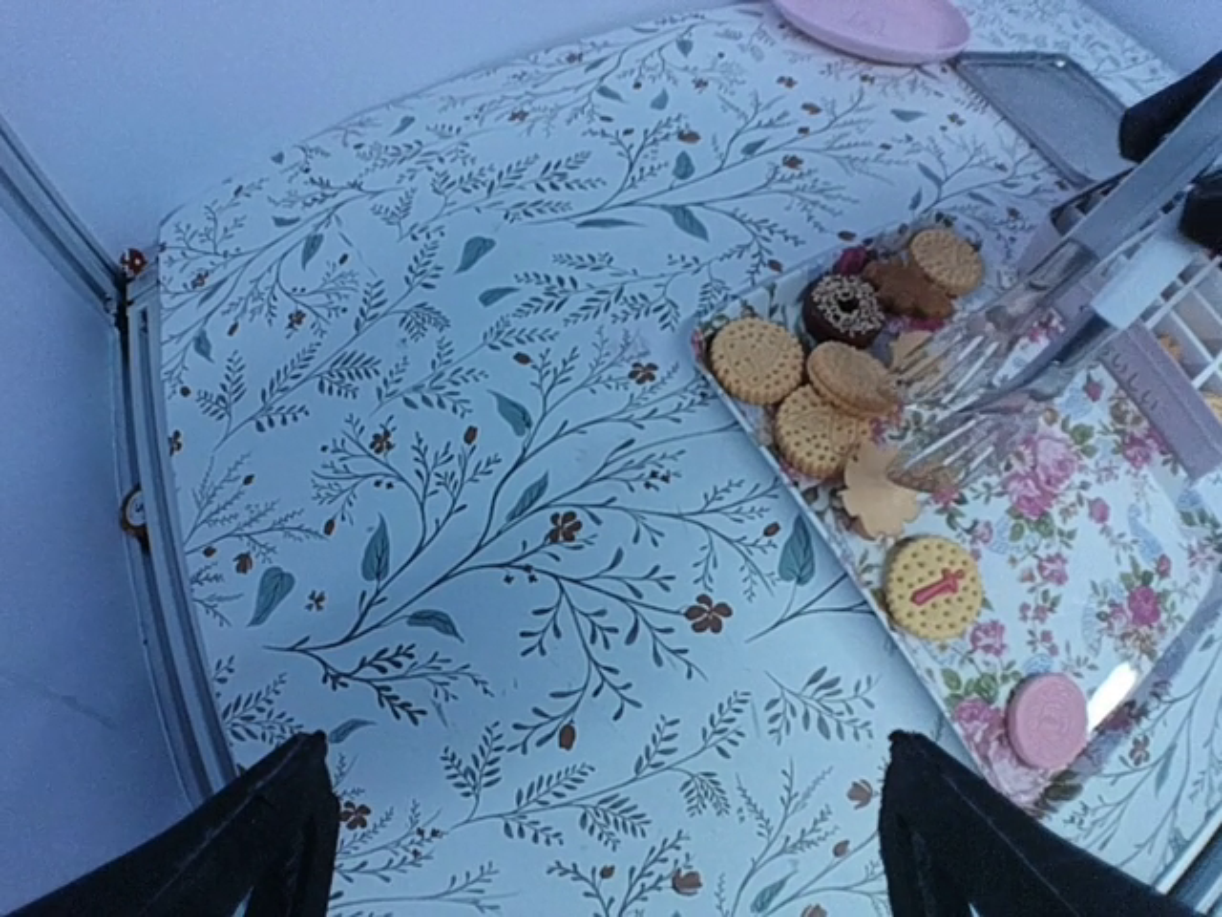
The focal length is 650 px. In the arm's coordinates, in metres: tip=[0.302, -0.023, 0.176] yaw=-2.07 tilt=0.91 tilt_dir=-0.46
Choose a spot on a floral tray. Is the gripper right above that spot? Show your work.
Floral tray: at (1093, 539)
Where the gripper would land: (628, 761)
Error right in the picture ≈ 0.243 m
Error up in the picture ≈ 0.083 m
Picture right, in the arm's axes = (cos(yaw), sin(yaw)) = (cos(-2.07), sin(-2.07)) = (-0.479, -0.878)
Picture up, in the arm's axes = (-sin(yaw), cos(yaw)) = (0.878, -0.479)
Move = error right × picture right + error up × picture up = 0.243 × (-0.479, -0.878) + 0.083 × (0.878, -0.479) = (-0.044, -0.253) m
Goal = tip + move = (0.302, -0.023) + (-0.044, -0.253) = (0.258, -0.276) m
Length of the move = √((-0.044)² + (-0.253)²) = 0.257 m
Lined up (within 0.02 m)? 0.257 ≥ 0.02, so no
